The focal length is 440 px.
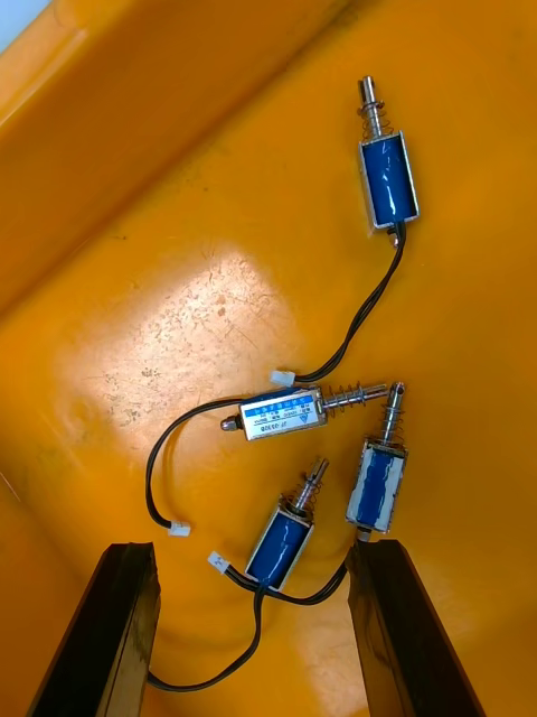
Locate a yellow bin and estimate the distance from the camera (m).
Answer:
(134, 169), 0.157 m

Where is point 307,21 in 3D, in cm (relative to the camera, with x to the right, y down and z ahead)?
(1.7, -11.2, 14.9)

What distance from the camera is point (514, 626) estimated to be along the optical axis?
0.536 feet

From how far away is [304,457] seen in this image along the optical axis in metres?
0.170

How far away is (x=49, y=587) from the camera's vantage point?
18.0 centimetres

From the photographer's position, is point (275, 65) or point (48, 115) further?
point (275, 65)

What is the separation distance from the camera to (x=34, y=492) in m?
0.190

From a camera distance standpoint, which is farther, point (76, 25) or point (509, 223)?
point (509, 223)

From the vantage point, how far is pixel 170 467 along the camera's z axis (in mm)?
179

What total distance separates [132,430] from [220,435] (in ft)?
0.123

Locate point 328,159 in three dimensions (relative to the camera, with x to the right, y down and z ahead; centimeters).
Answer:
(2.6, -6.9, 16.2)

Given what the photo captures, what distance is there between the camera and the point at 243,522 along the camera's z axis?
0.578ft

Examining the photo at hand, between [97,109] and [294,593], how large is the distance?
0.605 feet

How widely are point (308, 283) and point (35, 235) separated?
3.91 inches

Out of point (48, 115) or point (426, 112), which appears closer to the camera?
point (48, 115)

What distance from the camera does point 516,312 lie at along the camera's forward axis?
0.510 ft

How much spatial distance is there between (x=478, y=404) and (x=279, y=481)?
3.14 inches

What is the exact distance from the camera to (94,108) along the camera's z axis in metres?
0.122
